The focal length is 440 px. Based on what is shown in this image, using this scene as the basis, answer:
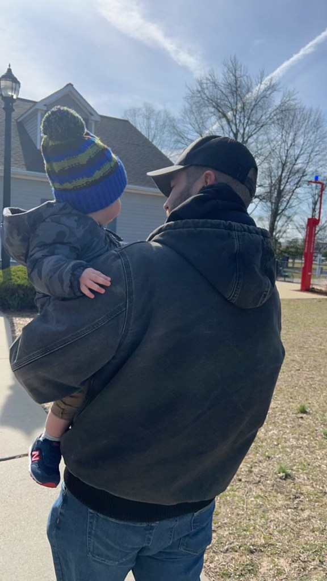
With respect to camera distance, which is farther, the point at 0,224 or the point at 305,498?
the point at 305,498

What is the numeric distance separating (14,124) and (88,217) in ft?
52.6

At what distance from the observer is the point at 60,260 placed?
4.50ft

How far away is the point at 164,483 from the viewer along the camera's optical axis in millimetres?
1123

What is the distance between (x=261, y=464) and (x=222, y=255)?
2841 mm

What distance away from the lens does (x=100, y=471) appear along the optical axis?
112 centimetres

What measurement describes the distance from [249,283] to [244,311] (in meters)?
0.09

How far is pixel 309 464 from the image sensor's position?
350cm

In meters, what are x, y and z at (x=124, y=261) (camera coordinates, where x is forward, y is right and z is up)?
(1.07, -0.10, 0.07)

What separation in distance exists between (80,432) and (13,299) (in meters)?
7.59

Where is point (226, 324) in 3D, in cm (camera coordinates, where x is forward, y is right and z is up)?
(111, 16, -9)

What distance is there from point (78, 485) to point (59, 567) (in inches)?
11.0

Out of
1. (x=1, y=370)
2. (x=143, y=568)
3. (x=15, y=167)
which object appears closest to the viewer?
(x=143, y=568)

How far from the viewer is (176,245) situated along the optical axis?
1112mm

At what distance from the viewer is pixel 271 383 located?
48.6 inches

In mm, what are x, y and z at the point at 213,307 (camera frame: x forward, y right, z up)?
(1091, 126, -43)

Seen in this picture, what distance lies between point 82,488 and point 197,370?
47cm

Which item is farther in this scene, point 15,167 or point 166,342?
point 15,167

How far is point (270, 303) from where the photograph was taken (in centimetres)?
124

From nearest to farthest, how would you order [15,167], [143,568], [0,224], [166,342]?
[166,342] < [143,568] < [0,224] < [15,167]

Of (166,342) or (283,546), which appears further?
(283,546)

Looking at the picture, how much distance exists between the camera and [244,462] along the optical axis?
11.4 feet

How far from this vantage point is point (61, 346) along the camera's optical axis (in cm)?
104
